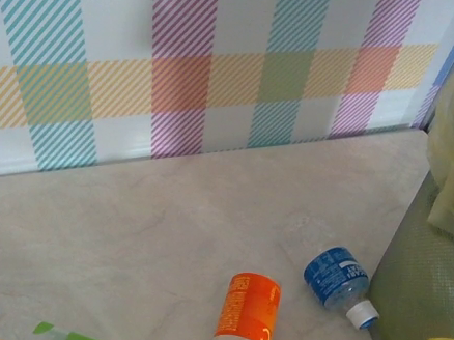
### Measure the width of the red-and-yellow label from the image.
The red-and-yellow label has a width of 2.2 in.

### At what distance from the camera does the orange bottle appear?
From the lens, the orange bottle is about 15.9 in away.

